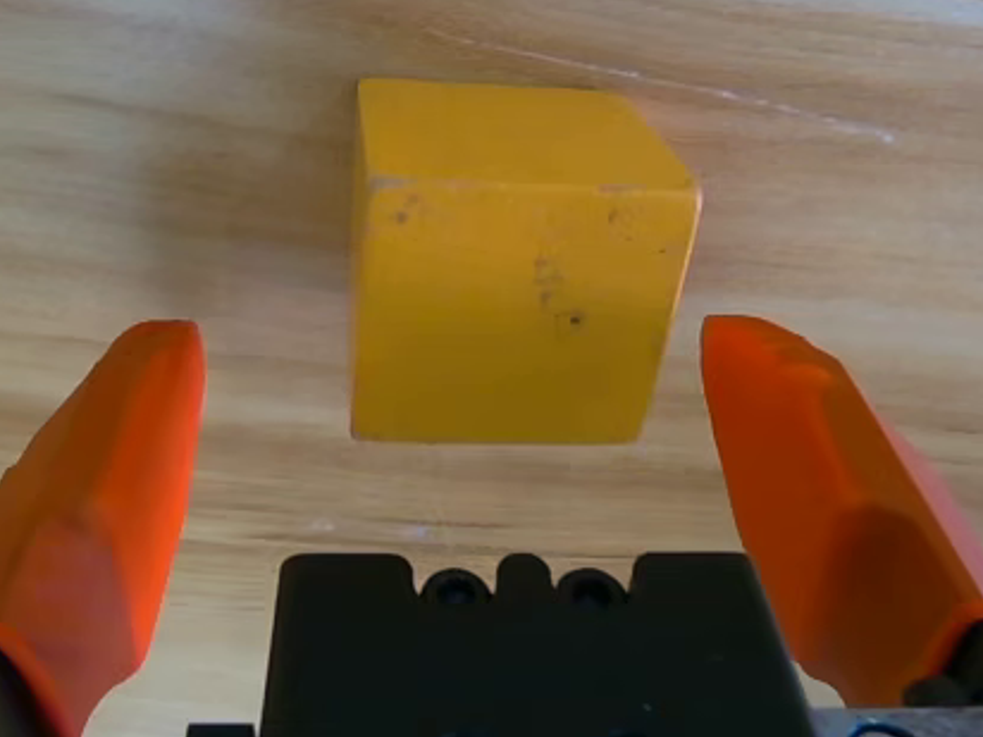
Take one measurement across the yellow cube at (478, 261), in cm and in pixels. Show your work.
Actual span ≈ 4.0 cm
Edges: (353, 260), (687, 264)
Apparent span = √((687 − 353)² + (264 − 260)²) = 334 px
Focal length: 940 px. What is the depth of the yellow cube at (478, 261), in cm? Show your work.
Distance = focal length × actual span / apparent span = 940 × 4.0 / 334 = 11.3 cm
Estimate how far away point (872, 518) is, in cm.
10.2
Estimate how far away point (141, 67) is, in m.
0.14
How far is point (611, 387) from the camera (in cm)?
12.4
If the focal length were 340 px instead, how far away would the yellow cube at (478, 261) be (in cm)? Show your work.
Distance = focal length × actual span / apparent span = 340 × 4.0 / 334 = 4.1 cm
